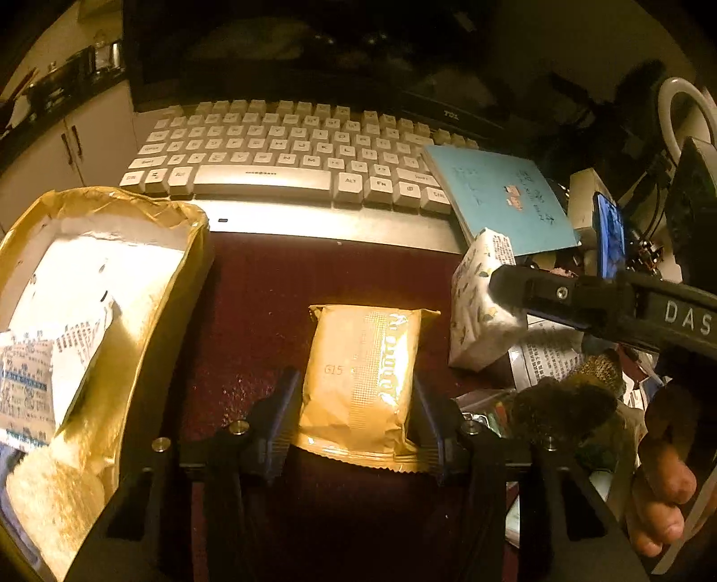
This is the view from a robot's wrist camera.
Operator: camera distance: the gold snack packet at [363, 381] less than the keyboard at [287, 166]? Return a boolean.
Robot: True
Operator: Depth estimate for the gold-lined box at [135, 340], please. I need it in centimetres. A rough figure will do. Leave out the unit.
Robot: 11
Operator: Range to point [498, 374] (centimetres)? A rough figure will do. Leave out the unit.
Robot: 15
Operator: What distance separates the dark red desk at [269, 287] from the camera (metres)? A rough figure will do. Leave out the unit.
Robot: 0.15
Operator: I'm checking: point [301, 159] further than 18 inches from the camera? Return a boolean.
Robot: False
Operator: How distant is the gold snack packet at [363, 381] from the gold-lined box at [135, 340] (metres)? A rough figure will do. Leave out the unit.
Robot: 0.12
